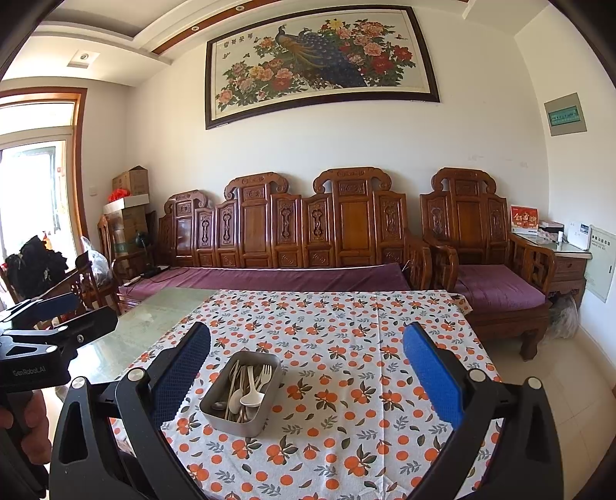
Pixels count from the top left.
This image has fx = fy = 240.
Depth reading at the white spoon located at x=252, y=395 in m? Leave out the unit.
0.430
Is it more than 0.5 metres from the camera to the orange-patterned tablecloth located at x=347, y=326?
yes
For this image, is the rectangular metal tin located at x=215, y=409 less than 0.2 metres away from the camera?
no
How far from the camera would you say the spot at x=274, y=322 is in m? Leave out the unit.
0.762
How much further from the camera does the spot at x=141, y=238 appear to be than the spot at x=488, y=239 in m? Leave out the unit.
0.410
